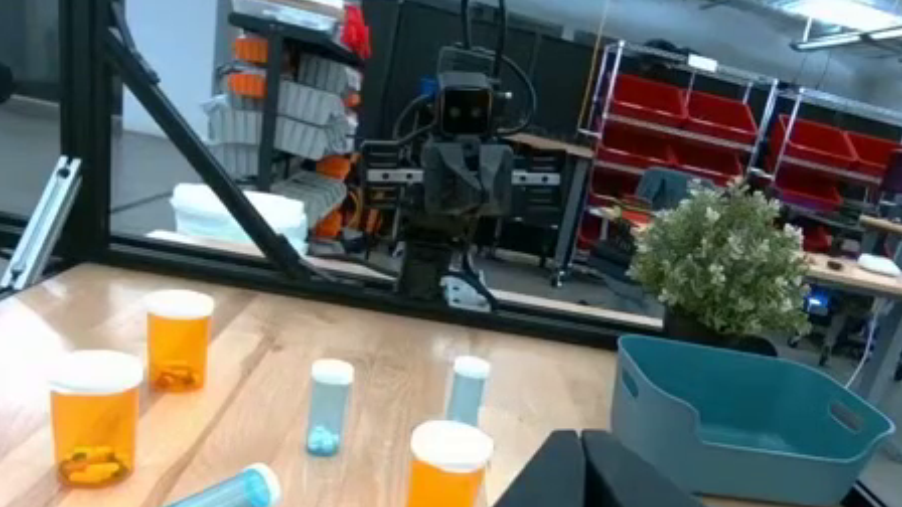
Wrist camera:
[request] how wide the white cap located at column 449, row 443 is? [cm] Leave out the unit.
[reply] 4.5
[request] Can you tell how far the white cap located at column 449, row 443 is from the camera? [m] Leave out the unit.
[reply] 0.355
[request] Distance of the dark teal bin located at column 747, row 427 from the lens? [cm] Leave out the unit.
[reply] 61.0
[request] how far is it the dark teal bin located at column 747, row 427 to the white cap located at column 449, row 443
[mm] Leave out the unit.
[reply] 361
